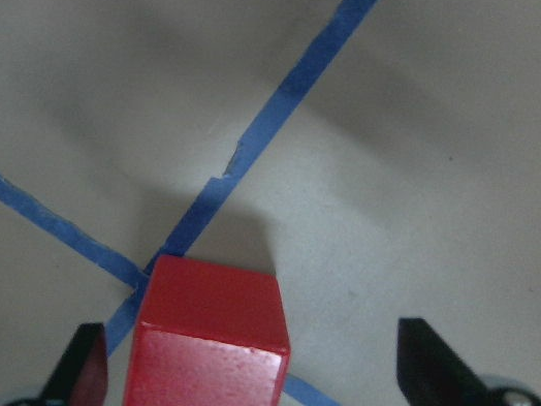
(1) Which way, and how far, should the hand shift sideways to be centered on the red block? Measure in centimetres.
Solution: Left: 1.2cm
